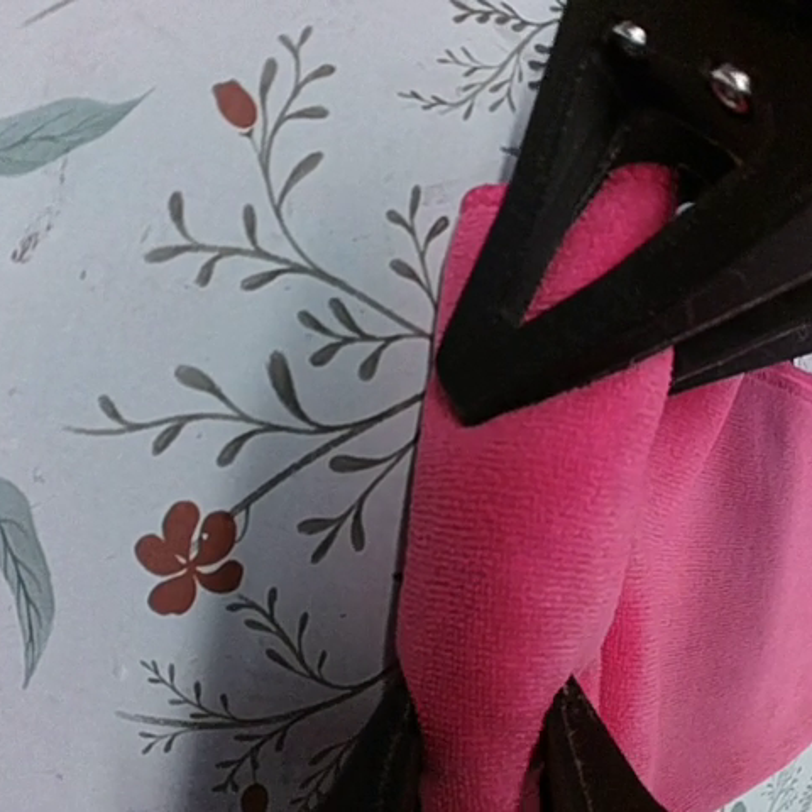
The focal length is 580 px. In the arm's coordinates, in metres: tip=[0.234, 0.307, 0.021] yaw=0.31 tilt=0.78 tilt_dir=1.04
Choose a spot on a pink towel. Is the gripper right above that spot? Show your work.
Pink towel: at (706, 557)
Spot straight below the gripper: (434, 669)
Gap right in the picture ~ 0.075 m
Gap up in the picture ~ 0.013 m
Picture right, in the arm's axes = (cos(yaw), sin(yaw)) = (cos(0.31), sin(0.31)) = (0.952, 0.305)
Picture up, in the arm's axes = (-sin(yaw), cos(yaw)) = (-0.305, 0.952)
Move = gap right * picture right + gap up * picture up = 0.075 * (0.952, 0.305) + 0.013 * (-0.305, 0.952) = (0.067, 0.035) m
New position = tip + move = (0.234, 0.307) + (0.067, 0.035) = (0.301, 0.342) m
Length of the move = sqrt(0.067**2 + 0.035**2) = 0.076 m
Lined up (within 0.02 m)? 0.076 >= 0.02, so no
